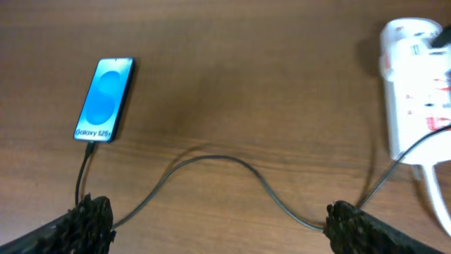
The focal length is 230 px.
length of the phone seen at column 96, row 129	157 millimetres
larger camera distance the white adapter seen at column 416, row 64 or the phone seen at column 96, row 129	the phone
